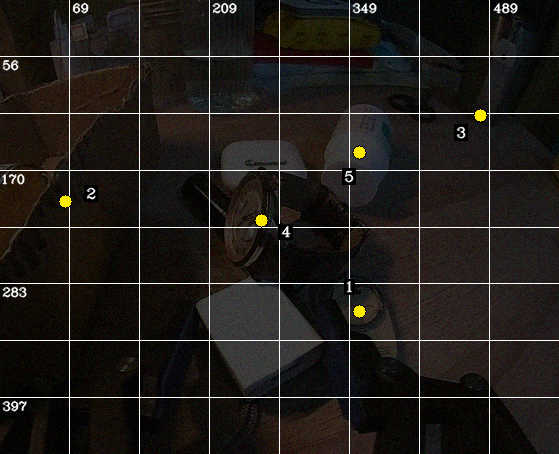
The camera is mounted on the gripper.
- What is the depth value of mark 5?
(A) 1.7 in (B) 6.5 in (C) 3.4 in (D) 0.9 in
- B
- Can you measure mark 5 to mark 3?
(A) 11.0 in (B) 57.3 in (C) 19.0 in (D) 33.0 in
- A
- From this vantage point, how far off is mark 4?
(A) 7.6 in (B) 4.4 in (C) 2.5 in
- B
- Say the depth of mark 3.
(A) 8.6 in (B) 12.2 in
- B
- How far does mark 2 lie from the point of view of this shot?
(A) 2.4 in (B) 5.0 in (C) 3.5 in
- C
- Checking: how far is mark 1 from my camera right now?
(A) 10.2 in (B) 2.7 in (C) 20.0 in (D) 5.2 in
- D
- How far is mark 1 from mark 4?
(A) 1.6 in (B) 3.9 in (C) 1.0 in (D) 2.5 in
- D
